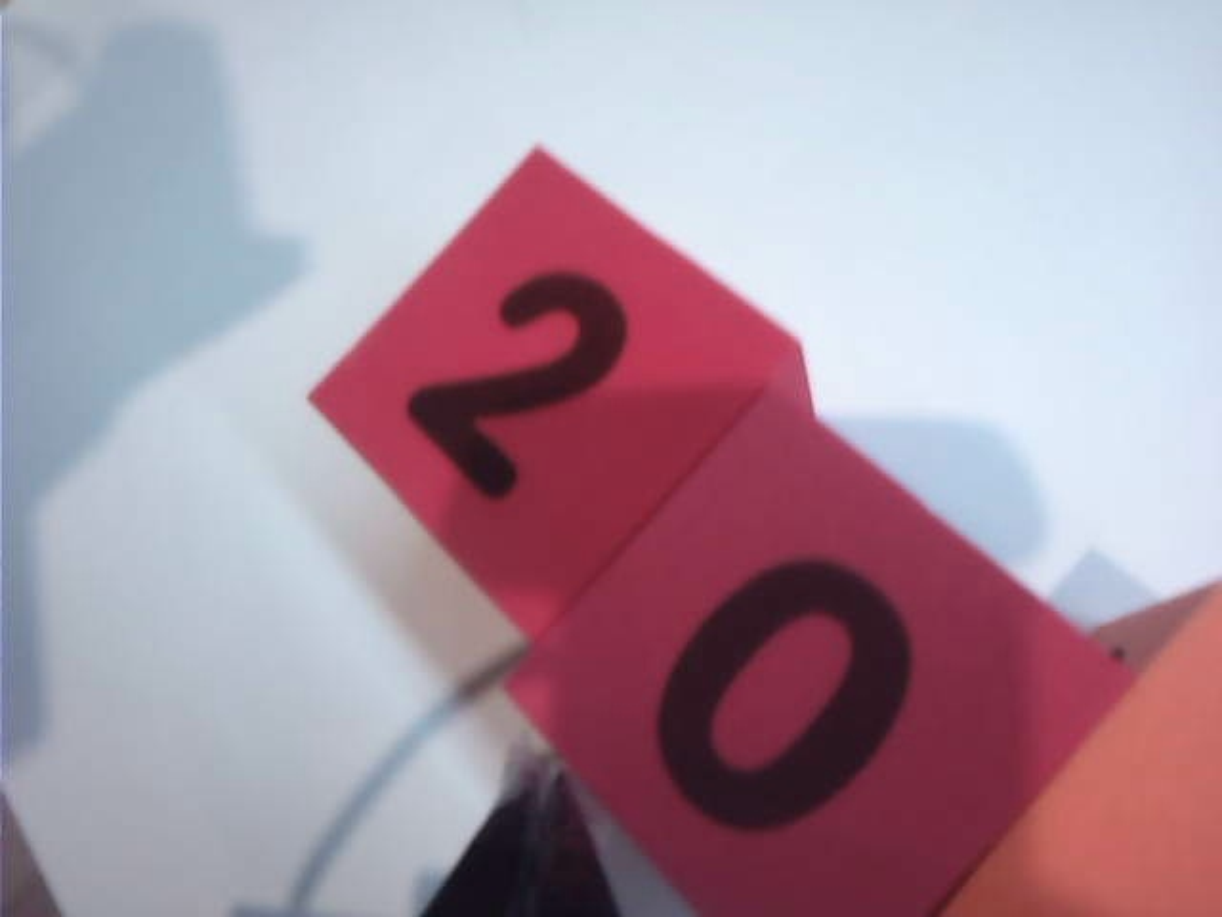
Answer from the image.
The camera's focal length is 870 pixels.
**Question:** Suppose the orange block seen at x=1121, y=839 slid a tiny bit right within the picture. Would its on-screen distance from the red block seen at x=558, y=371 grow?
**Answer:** yes

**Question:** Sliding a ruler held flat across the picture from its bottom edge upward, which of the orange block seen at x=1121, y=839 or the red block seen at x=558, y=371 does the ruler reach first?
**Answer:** the orange block

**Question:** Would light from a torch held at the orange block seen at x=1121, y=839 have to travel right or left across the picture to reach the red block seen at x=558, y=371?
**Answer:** left

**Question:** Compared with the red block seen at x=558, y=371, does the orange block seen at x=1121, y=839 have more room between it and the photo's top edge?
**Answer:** yes

